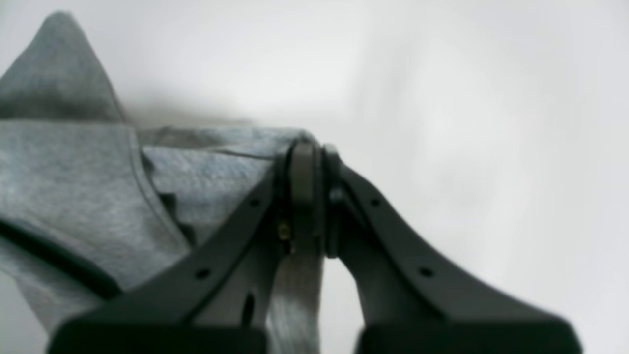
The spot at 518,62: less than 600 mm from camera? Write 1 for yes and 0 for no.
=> 1
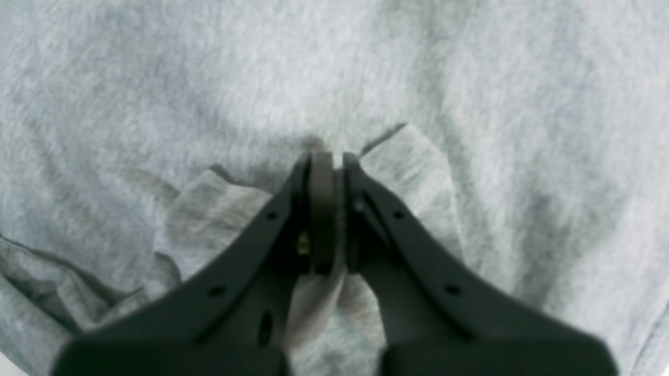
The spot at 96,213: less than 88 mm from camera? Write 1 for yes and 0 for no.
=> 0
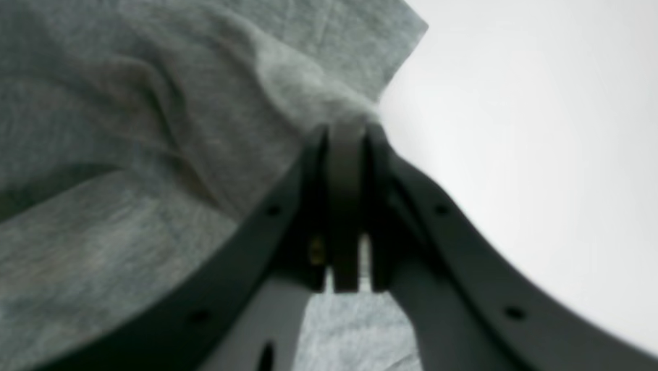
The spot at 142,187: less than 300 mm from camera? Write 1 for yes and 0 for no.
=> 1
